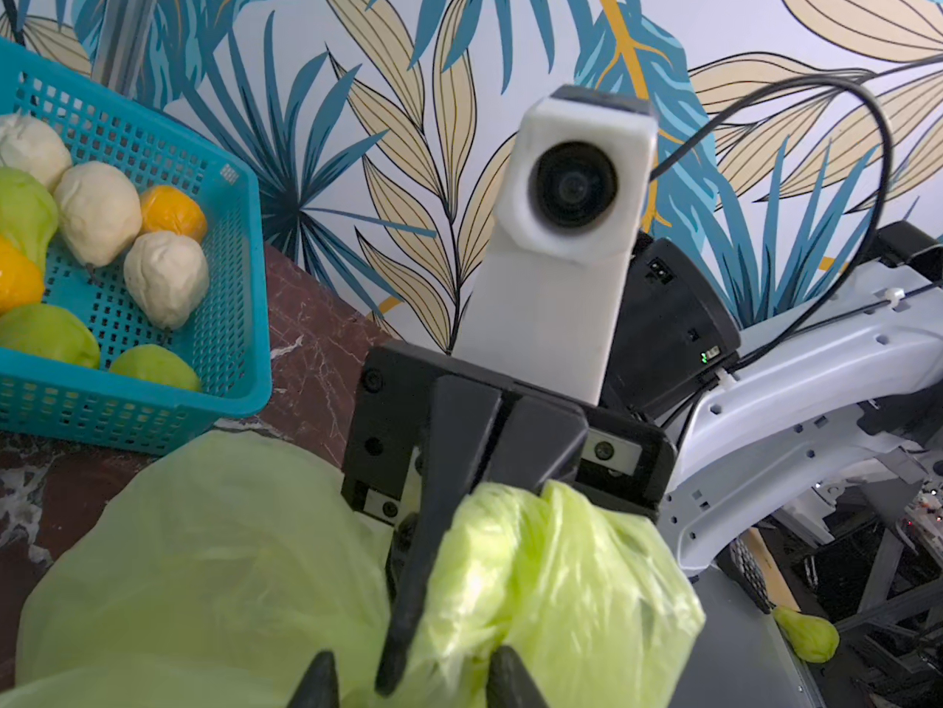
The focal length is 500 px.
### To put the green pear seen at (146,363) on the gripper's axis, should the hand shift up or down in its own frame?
Move down.

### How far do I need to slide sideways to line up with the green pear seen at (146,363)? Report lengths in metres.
My estimate is 0.194 metres left.

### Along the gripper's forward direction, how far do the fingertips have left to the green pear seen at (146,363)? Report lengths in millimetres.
266 millimetres.

